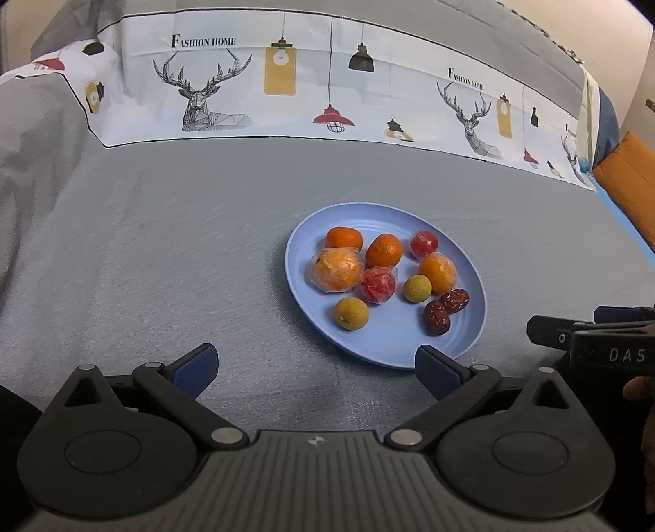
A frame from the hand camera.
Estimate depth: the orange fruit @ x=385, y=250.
27.9 cm
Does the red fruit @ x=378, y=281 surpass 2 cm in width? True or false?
true
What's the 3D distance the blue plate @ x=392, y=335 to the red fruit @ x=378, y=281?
4.8 cm
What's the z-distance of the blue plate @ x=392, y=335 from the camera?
25.2 cm
